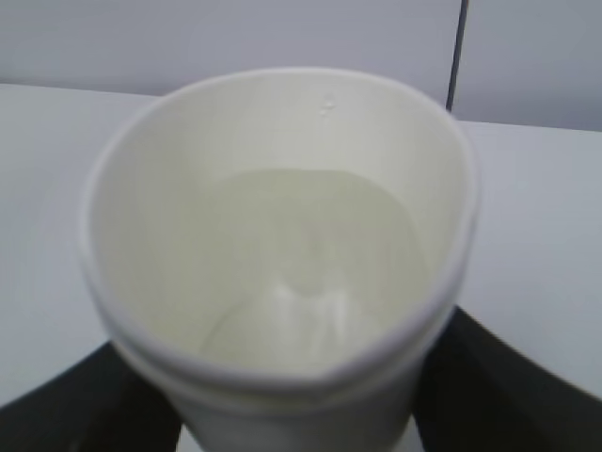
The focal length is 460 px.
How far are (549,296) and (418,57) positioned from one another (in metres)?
0.16

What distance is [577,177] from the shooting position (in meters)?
0.24

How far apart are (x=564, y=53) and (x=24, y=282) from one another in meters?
0.31

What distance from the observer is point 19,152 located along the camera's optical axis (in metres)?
0.30

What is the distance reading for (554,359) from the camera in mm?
168

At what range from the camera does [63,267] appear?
21.8cm

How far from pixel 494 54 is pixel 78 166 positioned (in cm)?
25.7

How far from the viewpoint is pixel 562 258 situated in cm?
20.3

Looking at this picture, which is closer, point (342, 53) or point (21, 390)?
point (21, 390)

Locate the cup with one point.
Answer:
(282,217)

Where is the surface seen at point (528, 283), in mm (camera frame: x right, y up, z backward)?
(94, -31, -194)

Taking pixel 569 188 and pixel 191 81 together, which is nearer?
pixel 569 188

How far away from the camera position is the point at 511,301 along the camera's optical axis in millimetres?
188

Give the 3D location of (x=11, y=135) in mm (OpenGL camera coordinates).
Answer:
(-196, 50, -314)

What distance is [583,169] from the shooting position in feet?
0.81

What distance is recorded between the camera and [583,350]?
0.557 feet

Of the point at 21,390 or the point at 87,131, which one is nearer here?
the point at 21,390

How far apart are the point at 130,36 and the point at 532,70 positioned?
0.869 ft
